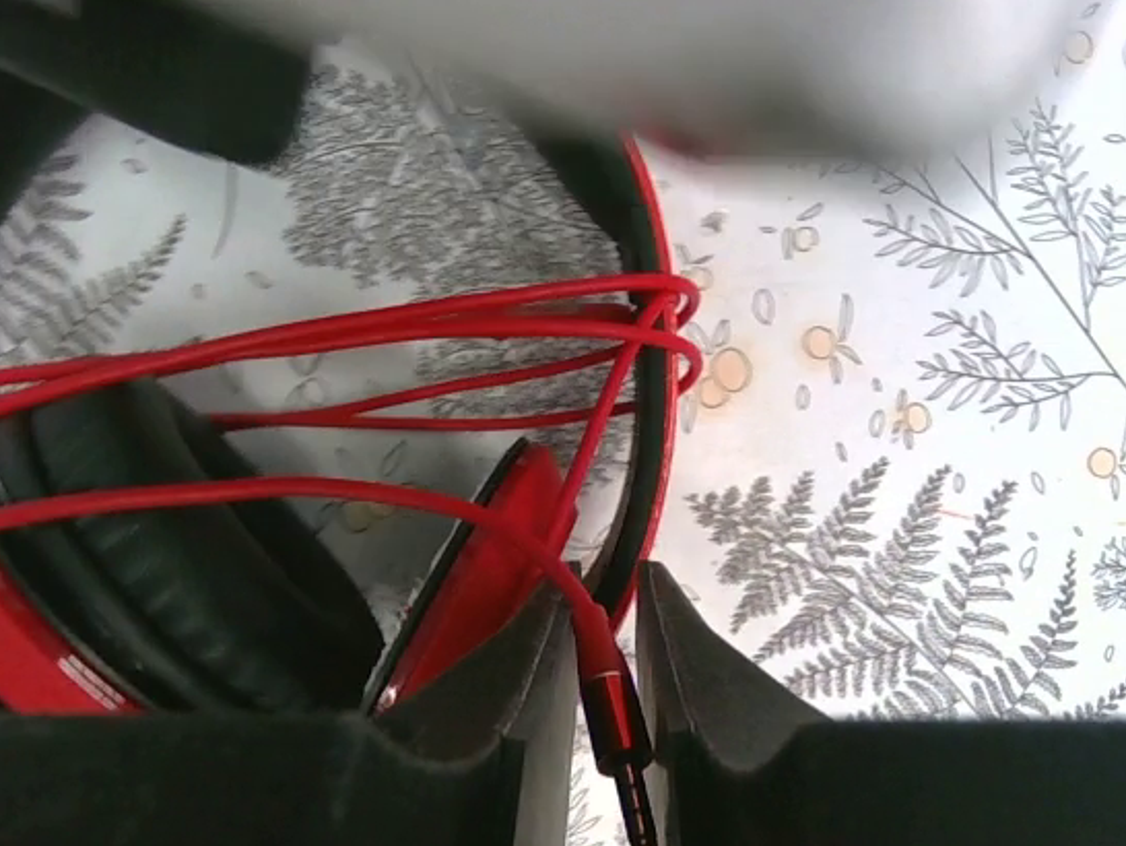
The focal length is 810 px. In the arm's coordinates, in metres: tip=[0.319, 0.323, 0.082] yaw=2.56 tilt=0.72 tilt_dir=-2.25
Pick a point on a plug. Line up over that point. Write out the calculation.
Plug: at (630, 789)
Going straight down, the gripper lands at: (590, 512)
Offset right in the image ≈ 0.001 m
Offset up in the image ≈ -0.023 m
Image right, in the arm's axes = (cos(yaw), sin(yaw)) = (cos(2.56), sin(2.56)) = (-0.836, 0.549)
Image up, in the arm's axes = (-sin(yaw), cos(yaw)) = (-0.549, -0.836)
Move = offset right × image right + offset up × image up = 0.001 × (-0.836, 0.549) + (-0.023) × (-0.549, -0.836) = (0.012, 0.020) m
Target = tip + move = (0.319, 0.323) + (0.012, 0.020) = (0.331, 0.343) m
Length of the move = √(0.012² + 0.020²) = 0.023 m
Already lined up (within 0.02 m)? 0.023 ≥ 0.02, so no
